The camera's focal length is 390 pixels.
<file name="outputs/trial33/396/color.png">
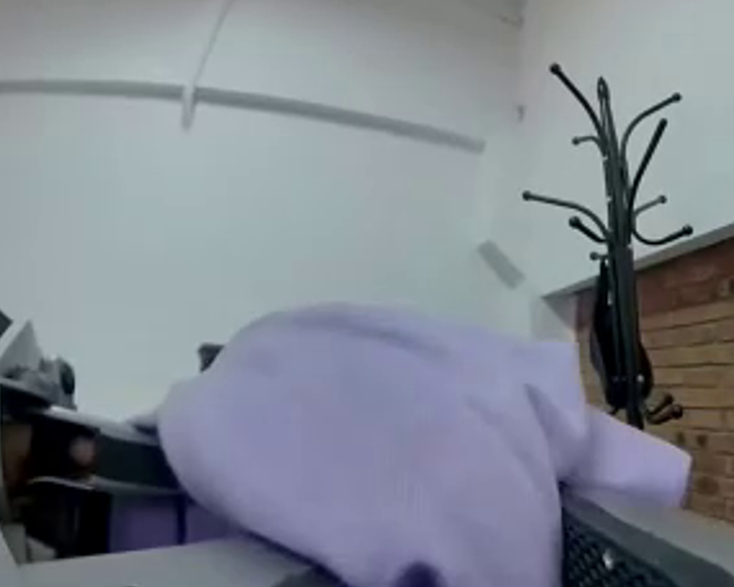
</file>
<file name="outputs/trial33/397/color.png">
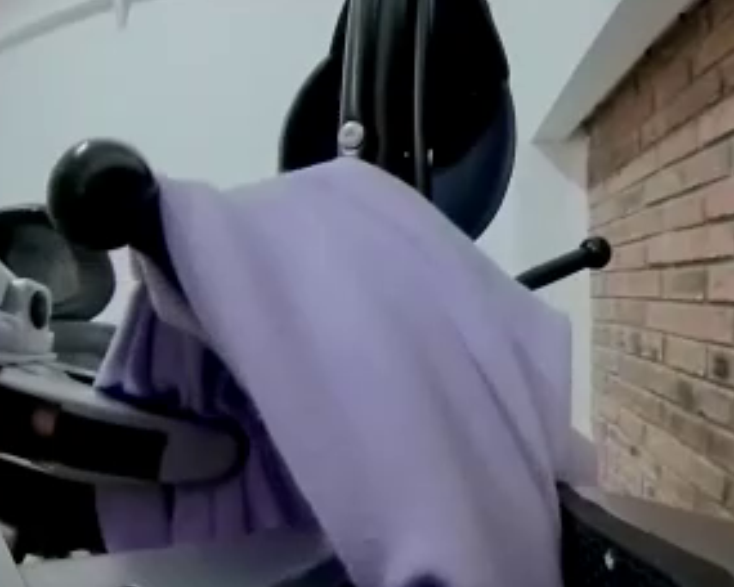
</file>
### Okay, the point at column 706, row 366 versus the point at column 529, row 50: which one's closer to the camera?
Closer: the point at column 706, row 366

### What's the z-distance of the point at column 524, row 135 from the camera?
Estimated at 35.9 inches.

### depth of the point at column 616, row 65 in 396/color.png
38.1 inches from the camera.

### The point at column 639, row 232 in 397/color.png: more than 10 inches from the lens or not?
Yes

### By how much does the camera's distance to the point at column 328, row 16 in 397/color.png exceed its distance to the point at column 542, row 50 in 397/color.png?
I'd say 17.3 inches.

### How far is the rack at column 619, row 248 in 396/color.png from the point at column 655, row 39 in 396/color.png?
~30.7 inches

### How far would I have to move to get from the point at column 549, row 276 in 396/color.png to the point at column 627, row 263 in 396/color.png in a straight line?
roughly 29.4 inches

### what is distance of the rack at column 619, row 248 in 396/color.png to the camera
Depth: 23.2 inches.

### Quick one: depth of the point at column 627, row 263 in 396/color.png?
22.8 inches or so.

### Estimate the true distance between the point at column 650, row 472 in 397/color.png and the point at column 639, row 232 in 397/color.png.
roughly 18.2 inches

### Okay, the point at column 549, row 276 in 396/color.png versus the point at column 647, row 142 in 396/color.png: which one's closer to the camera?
The point at column 647, row 142 in 396/color.png is the nearer one.

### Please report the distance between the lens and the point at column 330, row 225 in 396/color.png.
Around 58.9 inches.

